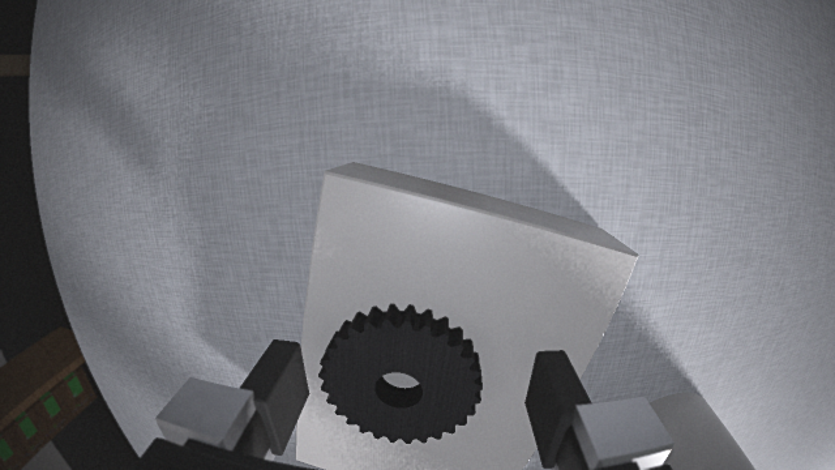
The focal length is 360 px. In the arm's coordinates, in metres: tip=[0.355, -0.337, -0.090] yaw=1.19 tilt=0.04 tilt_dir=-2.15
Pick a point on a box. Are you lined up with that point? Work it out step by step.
Box: pixel (465, 282)
Where the gripper would land: (417, 373)
Error right in the picture ≈ 0.014 m
Error up in the picture ≈ 0.027 m
Picture right, in the arm's axes = (cos(yaw), sin(yaw)) = (cos(1.19), sin(1.19)) = (0.372, 0.928)
Picture up, in the arm's axes = (-sin(yaw), cos(yaw)) = (-0.928, 0.372)
Move = error right × picture right + error up × picture up = 0.014 × (0.372, 0.928) + 0.027 × (-0.928, 0.372) = (-0.020, 0.023) m
New position = tip + move = (0.355, -0.337) + (-0.020, 0.023) = (0.335, -0.314) m
Length of the move = √((-0.020)² + 0.023²) = 0.030 m
Lined up (within 0.02 m)? 0.030 ≥ 0.02, so no
